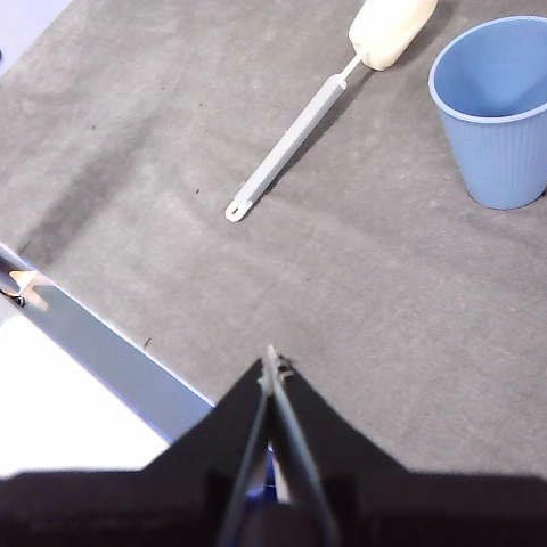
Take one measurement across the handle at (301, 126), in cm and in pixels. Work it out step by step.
True size ≈ 16.4 cm
Edges: (228, 219), (342, 77)
Size in pixels = √((342 - 228)² + (219 - 77)²) = 182 px
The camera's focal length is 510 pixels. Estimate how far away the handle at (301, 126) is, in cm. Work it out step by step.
Depth = focal length × true size / size in pixels = 510 × 16.4 / 182 = 46.0 cm
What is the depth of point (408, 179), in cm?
41.6
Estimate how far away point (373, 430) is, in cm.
33.8
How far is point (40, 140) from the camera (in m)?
0.648
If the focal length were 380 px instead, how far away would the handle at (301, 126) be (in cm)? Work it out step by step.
Depth = focal length × true size / size in pixels = 380 × 16.4 / 182 = 34.2 cm
